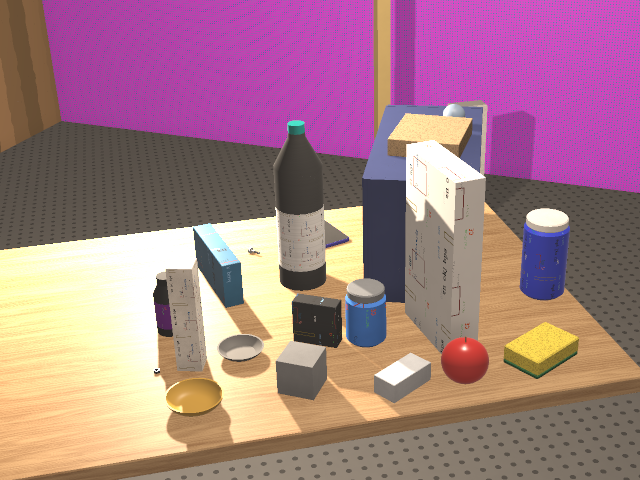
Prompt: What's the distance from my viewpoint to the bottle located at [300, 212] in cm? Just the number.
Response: 169

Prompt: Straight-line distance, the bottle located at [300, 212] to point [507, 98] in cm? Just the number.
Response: 263

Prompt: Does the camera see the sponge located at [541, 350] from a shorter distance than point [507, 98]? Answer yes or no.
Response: Yes

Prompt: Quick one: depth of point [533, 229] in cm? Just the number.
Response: 165

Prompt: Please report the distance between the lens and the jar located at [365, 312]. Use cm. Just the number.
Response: 155

